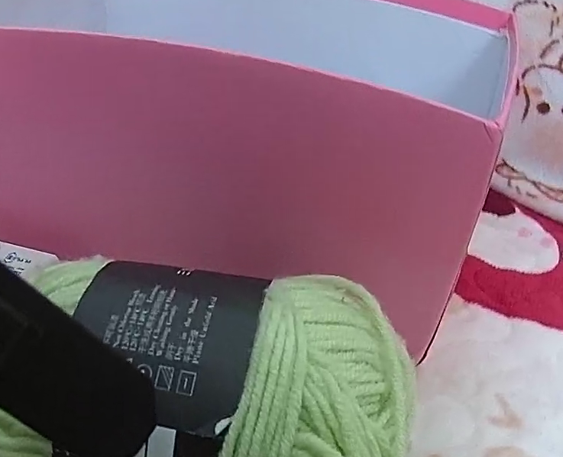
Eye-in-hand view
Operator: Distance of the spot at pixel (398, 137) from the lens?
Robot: 15.1 cm.
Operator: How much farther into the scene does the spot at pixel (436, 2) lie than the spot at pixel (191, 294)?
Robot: 18.7 cm.
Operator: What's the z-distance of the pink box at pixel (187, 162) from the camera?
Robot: 18.4 cm.
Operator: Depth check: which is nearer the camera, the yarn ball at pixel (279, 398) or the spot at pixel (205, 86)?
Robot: The yarn ball at pixel (279, 398).
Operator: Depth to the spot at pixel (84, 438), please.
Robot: 8.5 cm.
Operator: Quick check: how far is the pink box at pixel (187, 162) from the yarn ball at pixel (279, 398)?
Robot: 10.1 cm.
